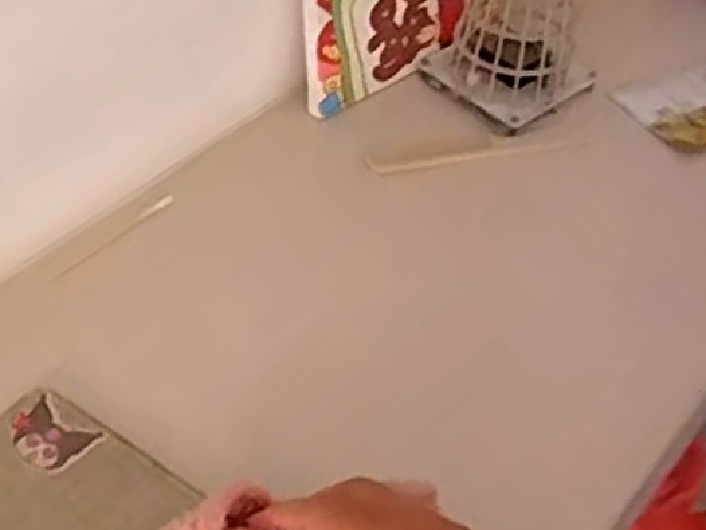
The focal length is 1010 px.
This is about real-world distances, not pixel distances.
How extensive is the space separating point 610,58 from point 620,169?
290 millimetres

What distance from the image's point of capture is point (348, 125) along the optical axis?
28.89 inches

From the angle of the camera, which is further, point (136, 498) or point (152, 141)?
point (152, 141)

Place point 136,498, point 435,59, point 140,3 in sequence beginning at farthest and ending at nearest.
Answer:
point 435,59 → point 140,3 → point 136,498

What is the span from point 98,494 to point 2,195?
11.43 inches

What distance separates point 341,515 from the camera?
1.395 ft

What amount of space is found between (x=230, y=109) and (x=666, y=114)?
12.82 inches

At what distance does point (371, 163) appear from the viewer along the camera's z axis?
71.6 cm

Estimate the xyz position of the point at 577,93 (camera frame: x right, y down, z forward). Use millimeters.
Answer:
(168, -129, 759)

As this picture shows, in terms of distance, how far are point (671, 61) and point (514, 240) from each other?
1.146 feet

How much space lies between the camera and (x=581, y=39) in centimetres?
100.5

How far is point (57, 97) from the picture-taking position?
70.0 centimetres

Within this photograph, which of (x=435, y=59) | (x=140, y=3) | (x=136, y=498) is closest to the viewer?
(x=136, y=498)

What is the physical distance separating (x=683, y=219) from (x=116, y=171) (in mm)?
413

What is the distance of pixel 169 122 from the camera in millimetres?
728

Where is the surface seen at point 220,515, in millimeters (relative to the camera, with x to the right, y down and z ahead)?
(-55, 103, 430)

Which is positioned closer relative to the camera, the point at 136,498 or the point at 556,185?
the point at 136,498

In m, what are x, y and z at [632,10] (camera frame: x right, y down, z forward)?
(0.264, -0.242, 0.955)

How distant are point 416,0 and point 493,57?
0.235 ft

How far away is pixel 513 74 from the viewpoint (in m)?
0.728

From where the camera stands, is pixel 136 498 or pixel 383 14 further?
pixel 383 14

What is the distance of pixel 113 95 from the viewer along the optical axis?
712 mm

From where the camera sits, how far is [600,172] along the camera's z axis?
0.740 m
